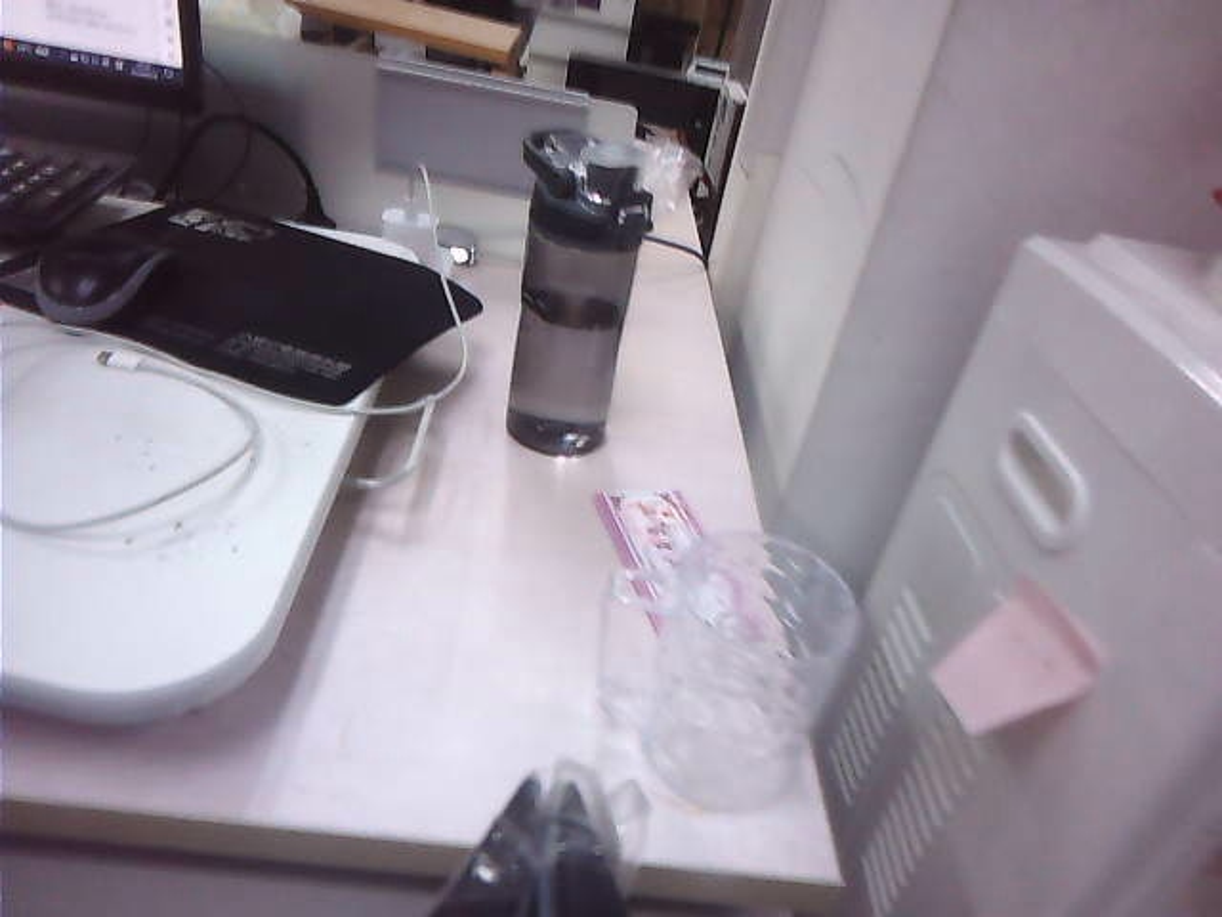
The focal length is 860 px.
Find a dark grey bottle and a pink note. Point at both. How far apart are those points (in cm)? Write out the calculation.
Dark grey bottle: pixel (569, 287), depth ~ 52.9 cm
Pink note: pixel (1012, 660), depth ~ 42.7 cm
Offset across the image ~ 30.3 cm
Depth offset = 52.9 - 42.7 = 10.2 cm
Distance = sqrt(offset across the image**2 + depth offset**2) = sqrt(30.3**2 + 10.2**2) = 32.0 cm
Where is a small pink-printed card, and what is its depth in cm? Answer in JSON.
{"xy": [650, 537], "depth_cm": 53.0}
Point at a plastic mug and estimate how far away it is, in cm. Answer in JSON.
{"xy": [736, 677], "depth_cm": 34.1}
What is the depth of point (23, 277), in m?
0.533
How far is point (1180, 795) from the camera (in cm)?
34.2
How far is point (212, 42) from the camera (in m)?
0.733
